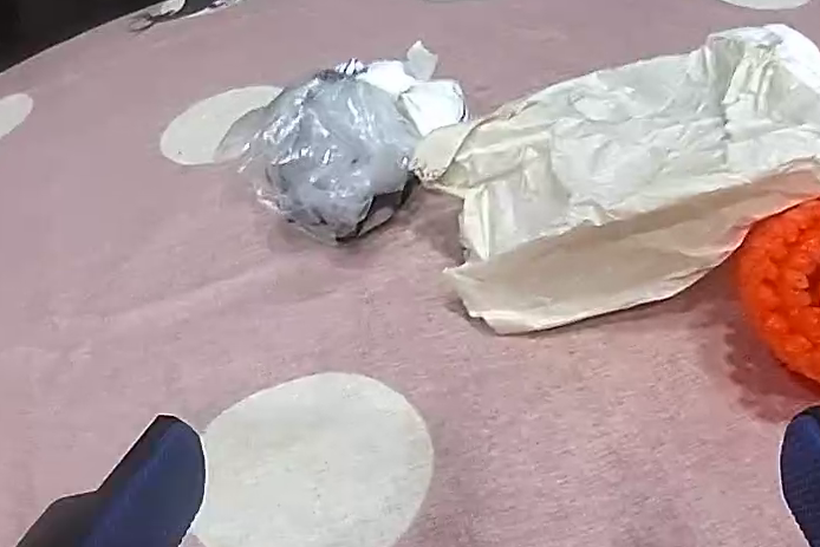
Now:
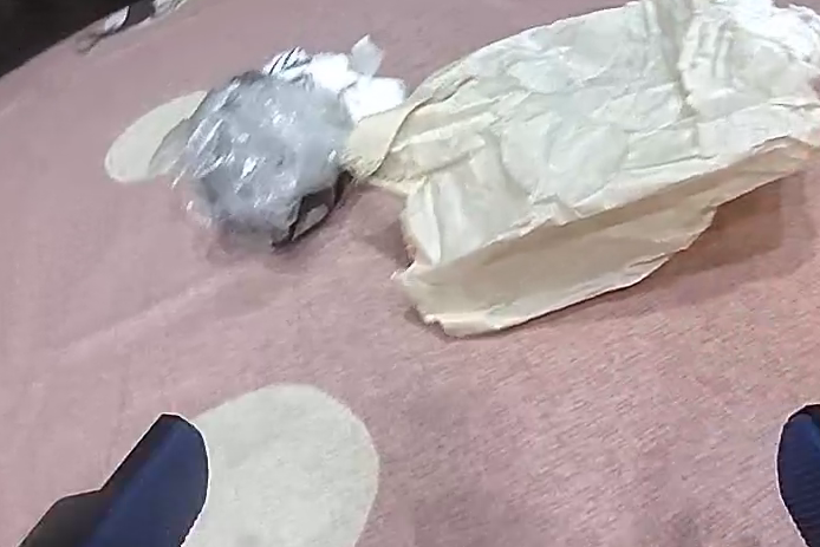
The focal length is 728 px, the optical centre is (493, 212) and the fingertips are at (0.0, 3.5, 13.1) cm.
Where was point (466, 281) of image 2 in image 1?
[510, 279]
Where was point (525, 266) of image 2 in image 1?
[565, 267]
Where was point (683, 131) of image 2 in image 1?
[716, 150]
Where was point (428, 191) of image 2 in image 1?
[485, 196]
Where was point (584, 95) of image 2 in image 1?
[635, 123]
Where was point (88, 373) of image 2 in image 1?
[134, 345]
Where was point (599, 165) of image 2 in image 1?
[636, 177]
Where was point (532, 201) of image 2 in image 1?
[572, 203]
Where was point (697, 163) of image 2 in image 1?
[724, 177]
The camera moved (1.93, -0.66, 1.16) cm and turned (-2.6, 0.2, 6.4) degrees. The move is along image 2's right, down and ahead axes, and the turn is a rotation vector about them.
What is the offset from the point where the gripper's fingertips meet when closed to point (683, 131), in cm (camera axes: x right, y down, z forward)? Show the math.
Same point in image 1: (716, 150)
Lens distortion: too large to triangulate
Depth by eye ≈ 17.4 cm
Right of the camera ≈ 4.7 cm
Down from the camera ≈ -2.0 cm
From the fingertips = (right, down, depth) - fingertips = (4.7, -2.0, 17.4) - (0.0, 3.5, 13.1) = (4.7, -5.5, 4.3) cm
Would closing now pinch that exact spot? no
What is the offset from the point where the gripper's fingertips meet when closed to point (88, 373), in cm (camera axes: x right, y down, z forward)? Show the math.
Same point in image 1: (134, 345)
Lens distortion: too large to triangulate
Depth by eye ≈ 21.3 cm
Right of the camera ≈ -13.6 cm
Down from the camera ≈ 5.4 cm
From the fingertips = (right, down, depth) - fingertips = (-13.6, 5.4, 21.3) - (0.0, 3.5, 13.1) = (-13.6, 1.9, 8.2) cm
Would closing now pinch that exact spot? no
